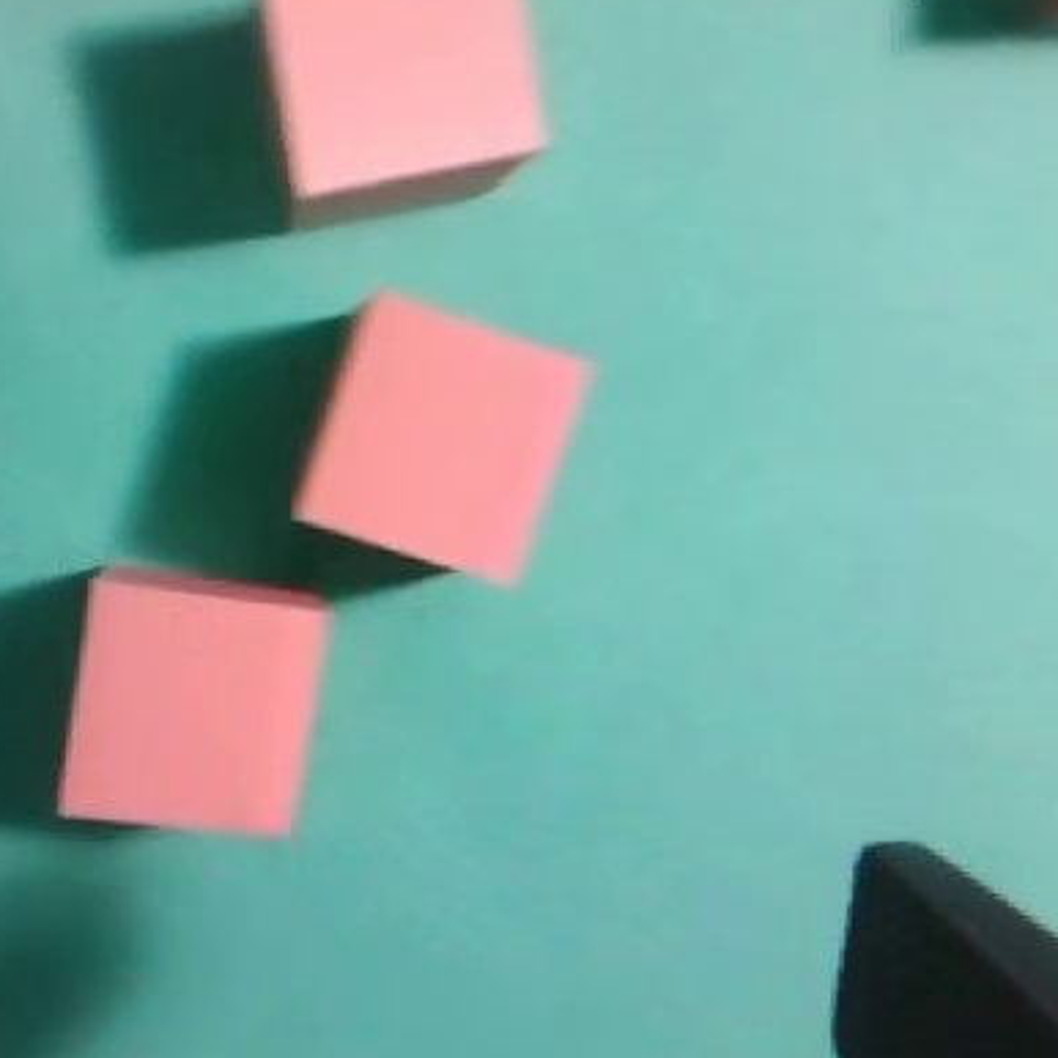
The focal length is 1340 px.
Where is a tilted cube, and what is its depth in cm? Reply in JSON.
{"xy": [442, 434], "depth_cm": 17.0}
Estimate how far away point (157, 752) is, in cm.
16.9
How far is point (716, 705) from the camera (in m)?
0.210
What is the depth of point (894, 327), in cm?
20.7
